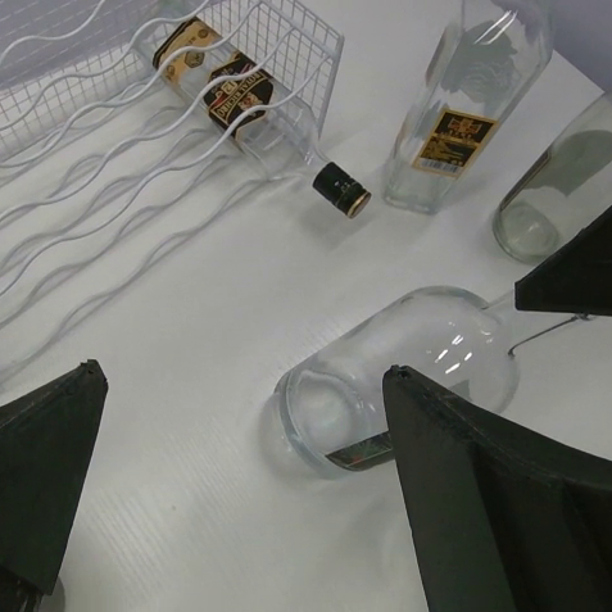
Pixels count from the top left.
- If I crop the image to keep only what lies left of the gripper, will the dark cap seen at (335, 185) still be in the crop?
- No
- Taking rightward in the camera view as positive, is the sideways position of the dark cap seen at (335, 185) minus that of the gripper positive or negative?
- Positive
